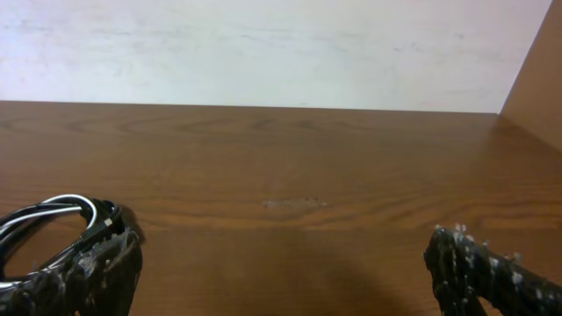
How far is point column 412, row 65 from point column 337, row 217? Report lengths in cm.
40.3 centimetres

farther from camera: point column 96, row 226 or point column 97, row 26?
point column 97, row 26

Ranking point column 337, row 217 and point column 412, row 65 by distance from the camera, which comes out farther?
point column 412, row 65

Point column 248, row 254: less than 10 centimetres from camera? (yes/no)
no

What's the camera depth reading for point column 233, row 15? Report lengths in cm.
51.5 centimetres

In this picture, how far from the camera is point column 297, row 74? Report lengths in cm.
57.7 centimetres

